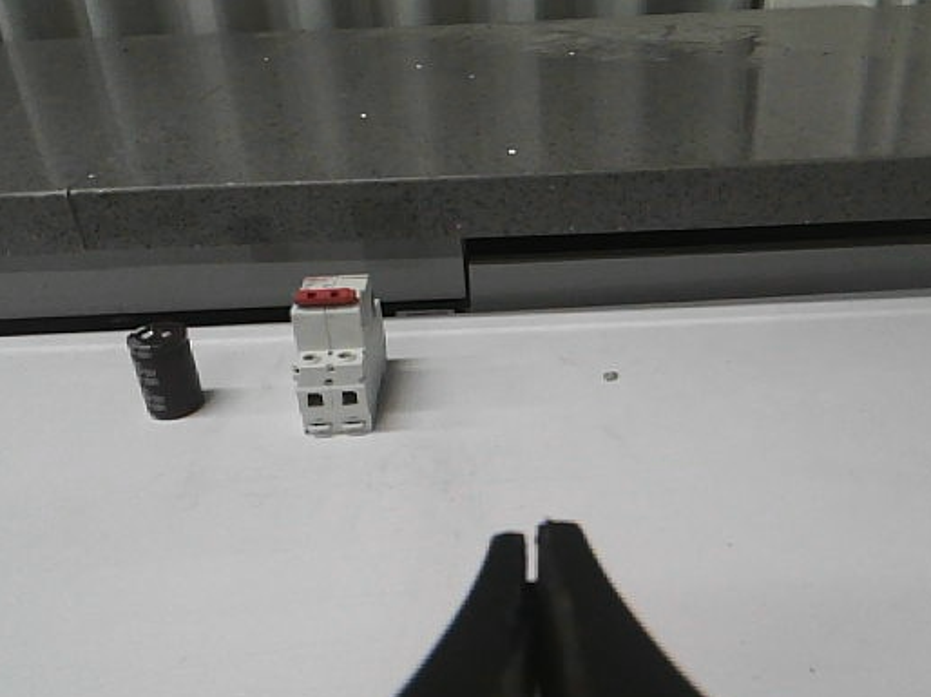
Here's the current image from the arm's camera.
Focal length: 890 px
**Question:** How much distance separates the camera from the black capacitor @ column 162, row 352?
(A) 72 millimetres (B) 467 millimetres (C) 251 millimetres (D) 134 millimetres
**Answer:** B

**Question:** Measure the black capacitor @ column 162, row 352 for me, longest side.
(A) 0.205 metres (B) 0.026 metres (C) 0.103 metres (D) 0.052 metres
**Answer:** D

